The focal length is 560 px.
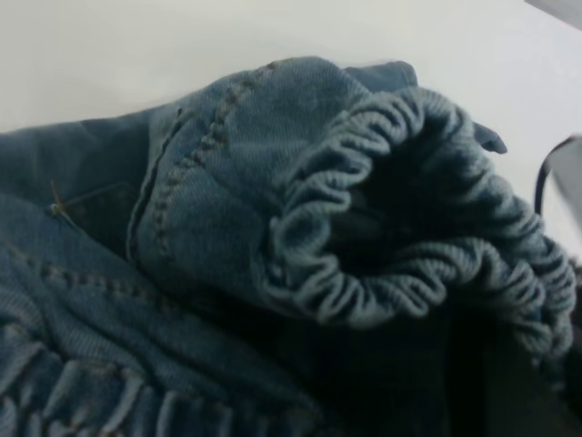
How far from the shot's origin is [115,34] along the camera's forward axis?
315mm

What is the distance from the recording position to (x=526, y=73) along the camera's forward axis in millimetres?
602

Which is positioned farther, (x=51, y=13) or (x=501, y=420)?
(x=51, y=13)

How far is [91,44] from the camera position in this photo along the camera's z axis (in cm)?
30.6

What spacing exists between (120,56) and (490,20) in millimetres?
417

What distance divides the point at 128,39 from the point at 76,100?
5.1 cm

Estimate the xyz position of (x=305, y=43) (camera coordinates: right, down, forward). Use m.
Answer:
(0.006, -0.133, 0.410)

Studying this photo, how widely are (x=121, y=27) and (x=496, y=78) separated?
0.388m

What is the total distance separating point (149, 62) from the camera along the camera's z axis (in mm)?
325

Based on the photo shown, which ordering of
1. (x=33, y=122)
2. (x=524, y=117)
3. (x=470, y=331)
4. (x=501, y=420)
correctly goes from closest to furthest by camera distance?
1. (x=501, y=420)
2. (x=470, y=331)
3. (x=33, y=122)
4. (x=524, y=117)

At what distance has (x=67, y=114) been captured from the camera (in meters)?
0.292

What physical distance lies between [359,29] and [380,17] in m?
0.033

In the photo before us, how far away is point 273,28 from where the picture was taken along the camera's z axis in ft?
1.286

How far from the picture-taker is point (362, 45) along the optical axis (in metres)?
0.451

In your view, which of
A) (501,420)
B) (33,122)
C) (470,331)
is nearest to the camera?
(501,420)

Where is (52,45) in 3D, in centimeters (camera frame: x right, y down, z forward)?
(-12.7, -9.3, 29.3)

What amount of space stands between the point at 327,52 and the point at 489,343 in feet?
1.145

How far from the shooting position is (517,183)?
21.61 inches

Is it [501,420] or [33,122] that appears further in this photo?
[33,122]

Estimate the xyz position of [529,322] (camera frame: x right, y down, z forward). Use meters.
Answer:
(0.049, 0.021, 0.119)

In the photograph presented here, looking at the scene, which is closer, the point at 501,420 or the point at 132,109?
the point at 501,420

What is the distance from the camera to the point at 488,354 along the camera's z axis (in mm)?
105

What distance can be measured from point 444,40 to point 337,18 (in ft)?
0.441
